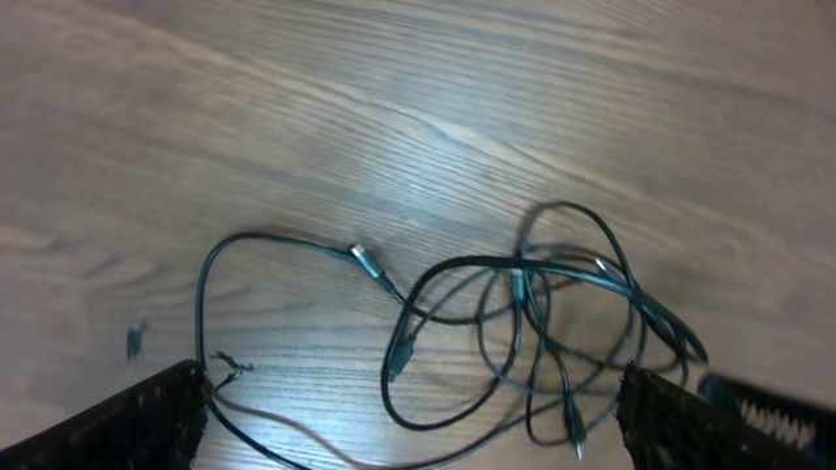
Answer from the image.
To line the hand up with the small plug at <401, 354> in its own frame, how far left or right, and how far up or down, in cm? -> Left: 1.4 cm; down: 16.8 cm.
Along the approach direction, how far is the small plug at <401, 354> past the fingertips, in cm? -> 19.8 cm.
